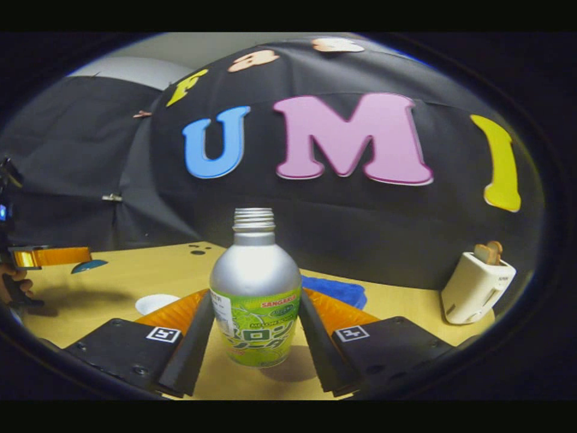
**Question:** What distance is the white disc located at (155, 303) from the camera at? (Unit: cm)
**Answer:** Looks like 21.1cm.

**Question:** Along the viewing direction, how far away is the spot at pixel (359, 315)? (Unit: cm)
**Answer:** The spot at pixel (359, 315) sits about 9.4cm away.

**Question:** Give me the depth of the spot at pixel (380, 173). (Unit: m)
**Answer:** Its depth is about 0.398m.

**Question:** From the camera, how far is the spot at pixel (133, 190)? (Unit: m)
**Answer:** Roughly 0.470m.

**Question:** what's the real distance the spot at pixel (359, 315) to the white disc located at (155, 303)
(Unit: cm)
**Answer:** My estimate is 31.1cm.

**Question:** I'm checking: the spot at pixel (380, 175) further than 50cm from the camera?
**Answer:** no

